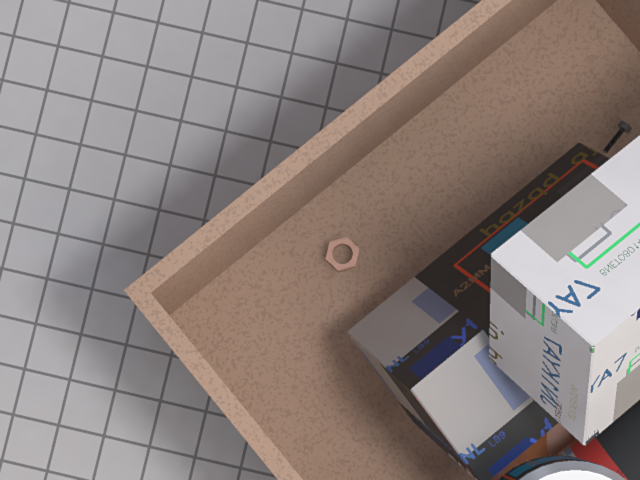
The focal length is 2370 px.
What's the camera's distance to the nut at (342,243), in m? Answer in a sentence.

It's roughly 1.24 metres from the lens.

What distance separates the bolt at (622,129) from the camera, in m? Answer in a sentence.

The bolt at (622,129) sits about 1.25 metres away.

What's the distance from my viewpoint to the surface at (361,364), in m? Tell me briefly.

Around 1.24 metres.

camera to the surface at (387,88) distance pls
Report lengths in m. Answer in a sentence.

It's 1.14 metres away.

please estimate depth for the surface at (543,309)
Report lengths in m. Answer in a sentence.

The depth is 1.04 metres.

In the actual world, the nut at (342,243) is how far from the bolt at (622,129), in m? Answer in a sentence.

It comes to 0.16 metres.

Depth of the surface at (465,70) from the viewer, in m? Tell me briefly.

1.24 metres from the camera.

